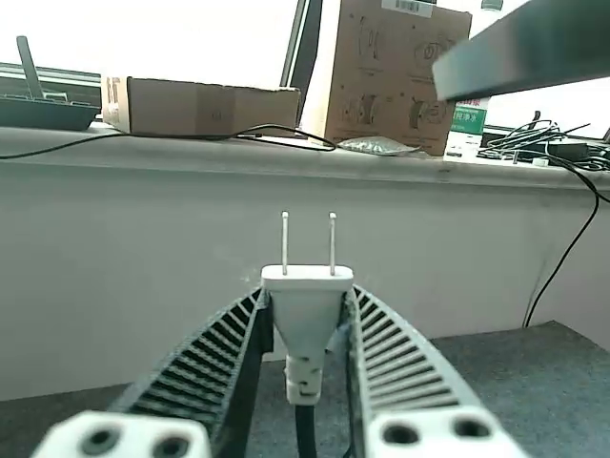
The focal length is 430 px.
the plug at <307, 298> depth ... 13.5 cm.
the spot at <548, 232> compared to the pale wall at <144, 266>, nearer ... The pale wall at <144, 266>.
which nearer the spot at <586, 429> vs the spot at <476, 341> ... The spot at <586, 429>.
